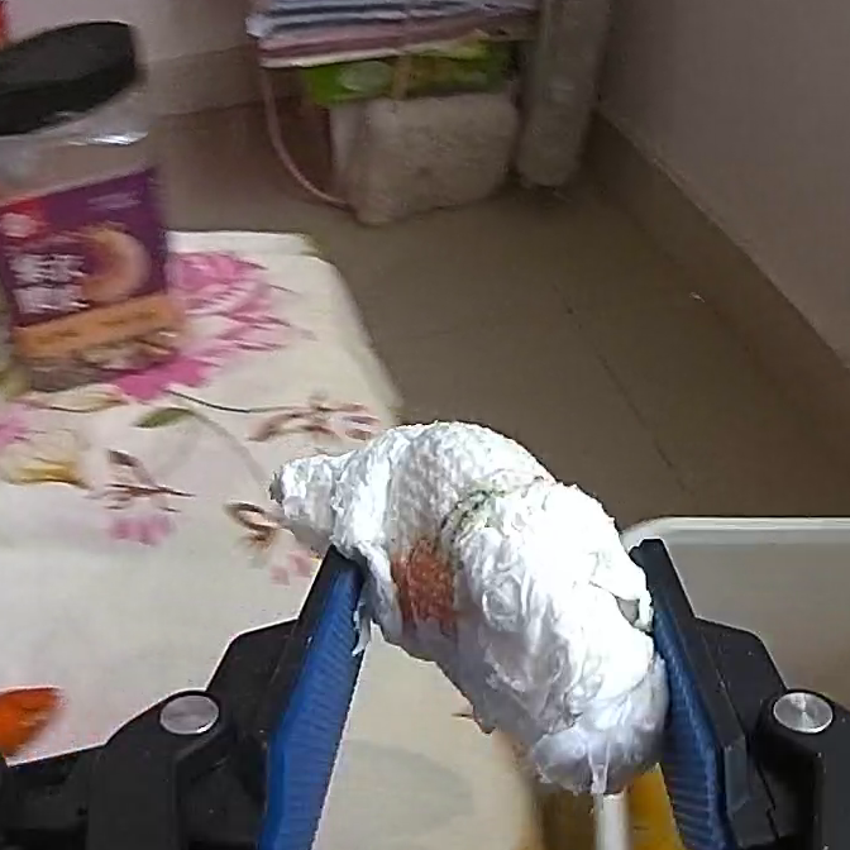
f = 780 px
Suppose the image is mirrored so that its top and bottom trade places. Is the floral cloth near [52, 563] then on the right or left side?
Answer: left
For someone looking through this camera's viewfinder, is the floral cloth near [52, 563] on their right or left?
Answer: left
